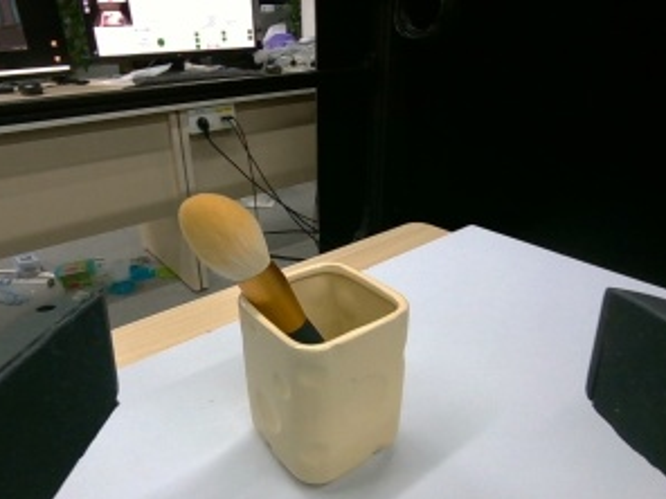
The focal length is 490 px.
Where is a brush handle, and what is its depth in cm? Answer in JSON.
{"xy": [268, 291], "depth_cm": 28.1}
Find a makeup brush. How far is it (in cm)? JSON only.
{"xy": [221, 230], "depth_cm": 25.8}
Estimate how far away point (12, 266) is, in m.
2.094
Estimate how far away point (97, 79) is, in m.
1.740
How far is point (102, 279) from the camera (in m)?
1.912
